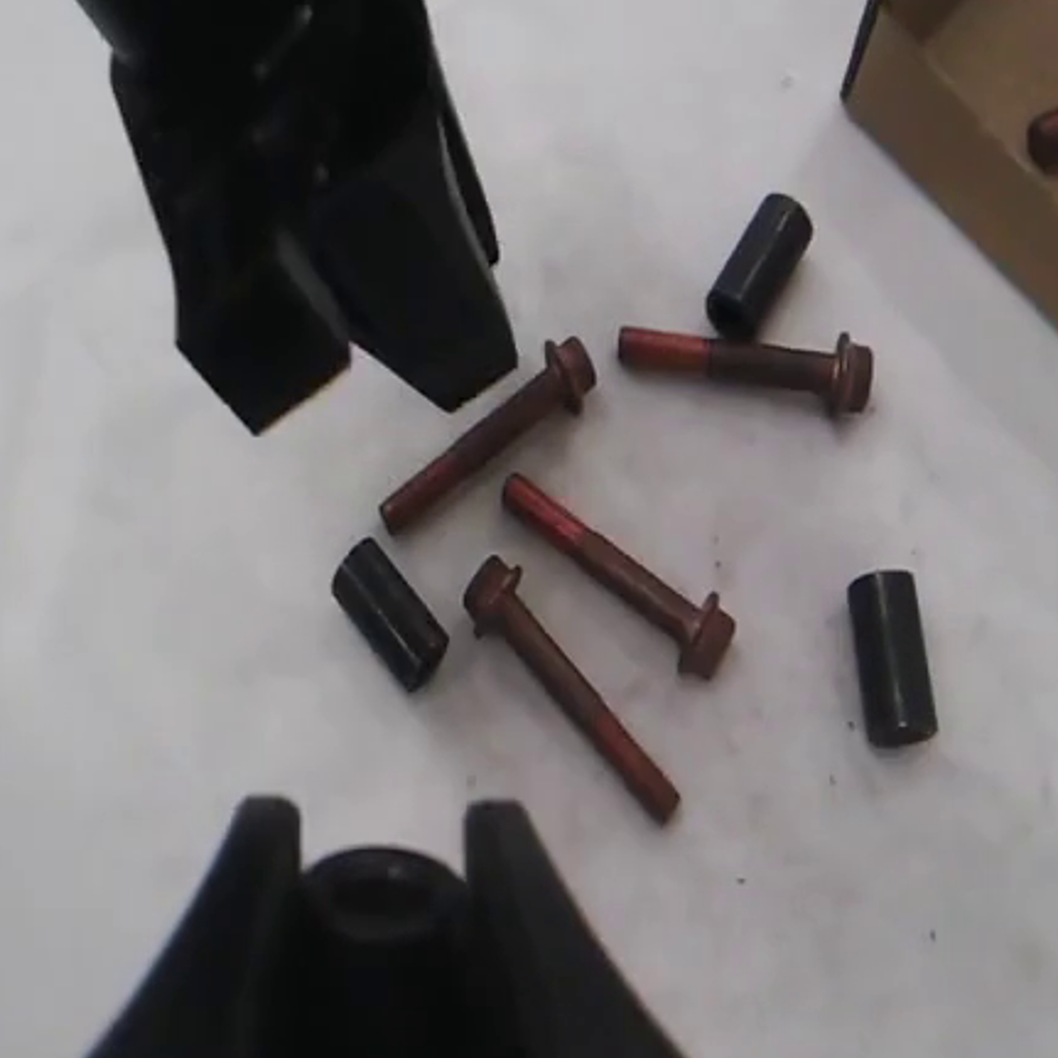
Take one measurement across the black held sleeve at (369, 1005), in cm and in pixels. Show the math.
Actual size ≈ 1.4 cm
Opposite edges: (298, 1004), (465, 1007)
Size in pixels = √((465 - 298)² + (1007 - 1004)²) = 167 px
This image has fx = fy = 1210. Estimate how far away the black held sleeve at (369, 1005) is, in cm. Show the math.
Depth = focal length · actual size / size in pixels = 1210 · 1.4 / 167 = 10.1 cm
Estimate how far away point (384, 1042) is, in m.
0.097
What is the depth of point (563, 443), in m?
0.319
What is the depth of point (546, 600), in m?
0.307
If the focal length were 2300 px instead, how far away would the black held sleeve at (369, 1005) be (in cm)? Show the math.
Depth = focal length · actual size / size in pixels = 2300 · 1.4 / 167 = 19.3 cm
